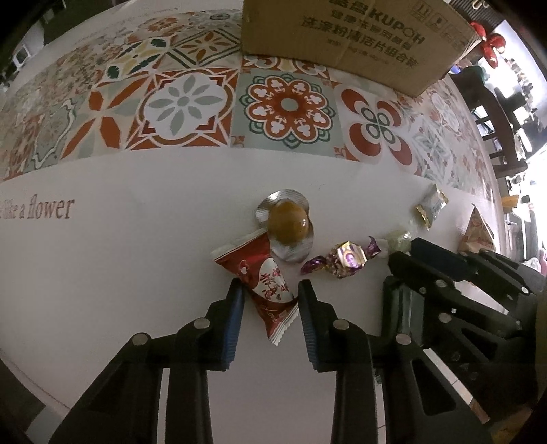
How much distance separates the camera from the foil pack @ 289,222, in cm? Roughly is fine. Leave out the unit.
=> 12
What margin of depth does the spot at 253,179 have over the red snack packet @ 263,269, in cm? Roughly is fine. Leave out the unit.
=> 3
Estimate depth: the spot at 414,318. I need it in cm. Roughly is fine. Leave out the unit.
=> 13
How far is the spot at 324,114 from me, looking through this camera, in cm? Roughly is fine. Leave out the unit.
=> 16
In this picture, how far from the camera is the spot at 437,234, in cm? Roughly is fine. Leave out the unit.
=> 16
Camera distance of the spot at 336,130, in cm? Roughly is fine. Leave out the unit.
=> 15
